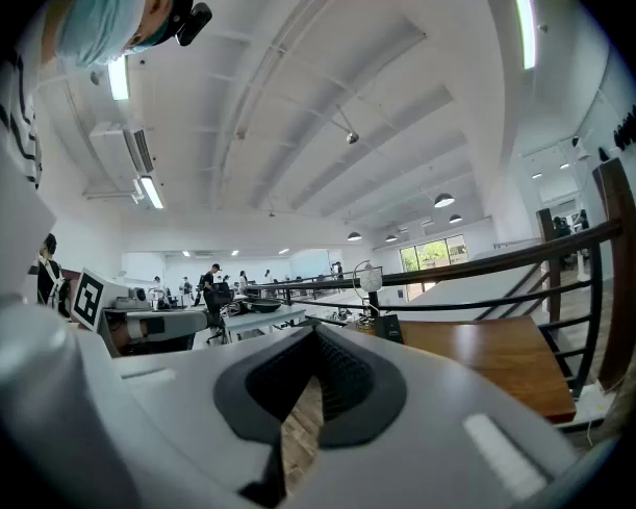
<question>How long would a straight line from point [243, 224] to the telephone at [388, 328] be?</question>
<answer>approx 5.39 metres</answer>
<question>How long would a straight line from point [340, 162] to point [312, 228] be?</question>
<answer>approx 2.81 metres</answer>
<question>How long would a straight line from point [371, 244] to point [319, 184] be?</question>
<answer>approx 4.00 metres</answer>
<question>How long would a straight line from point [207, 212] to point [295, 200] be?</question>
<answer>approx 3.05 metres</answer>
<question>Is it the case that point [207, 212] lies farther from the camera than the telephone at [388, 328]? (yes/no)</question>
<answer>Yes</answer>
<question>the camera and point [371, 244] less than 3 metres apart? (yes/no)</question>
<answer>No</answer>
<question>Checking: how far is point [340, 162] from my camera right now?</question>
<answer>Depth: 4.02 metres.</answer>
